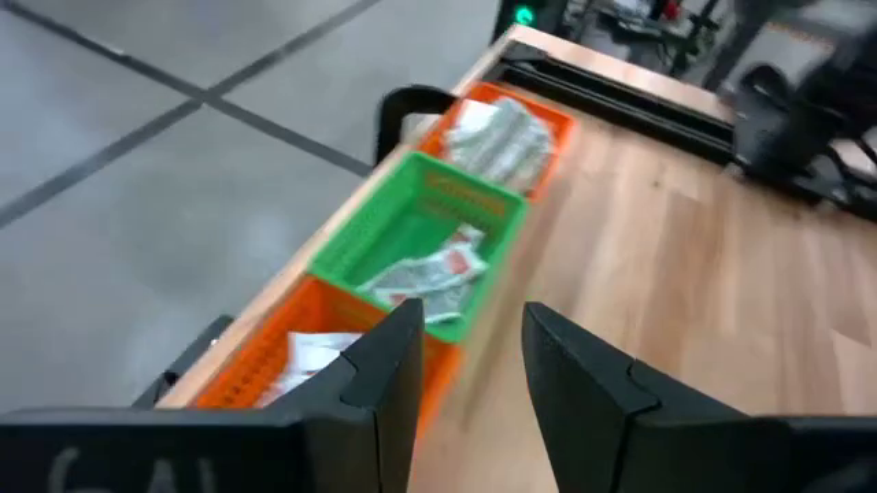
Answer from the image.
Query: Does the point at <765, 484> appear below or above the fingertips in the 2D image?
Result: The point at <765, 484> appears below the fingertips in the 2D image.
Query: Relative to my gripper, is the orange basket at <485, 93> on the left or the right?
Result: Right, I think.
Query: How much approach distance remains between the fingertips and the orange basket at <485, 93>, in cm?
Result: Looks like 40.3 cm.
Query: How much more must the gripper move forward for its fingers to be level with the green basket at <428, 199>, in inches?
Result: The green basket at <428, 199> is 11.7 in ahead.
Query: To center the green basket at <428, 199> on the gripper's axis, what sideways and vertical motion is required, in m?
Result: Shift 0.023 m to the left and 0.038 m down.
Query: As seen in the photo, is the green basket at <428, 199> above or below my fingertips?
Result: In the photo, the green basket at <428, 199> is above the fingertips.
